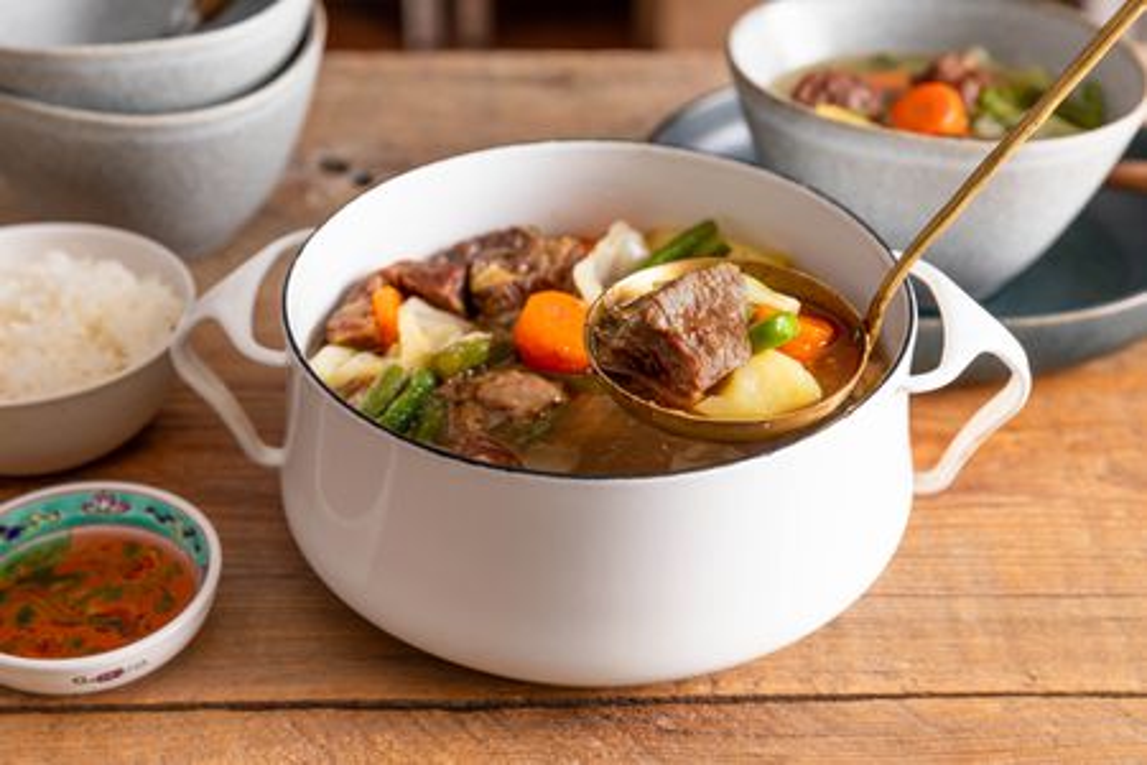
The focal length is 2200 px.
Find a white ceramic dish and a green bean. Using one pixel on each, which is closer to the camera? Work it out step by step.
White ceramic dish: pixel (595, 534), depth ≈ 67.8 cm
Green bean: pixel (681, 246), depth ≈ 83.8 cm
Compare the depths: 67.8 < 83.8
Closer to the camera: white ceramic dish
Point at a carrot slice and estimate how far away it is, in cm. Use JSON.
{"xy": [554, 332], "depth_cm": 79.9}
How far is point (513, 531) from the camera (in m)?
0.680
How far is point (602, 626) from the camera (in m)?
0.695
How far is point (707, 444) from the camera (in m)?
0.747
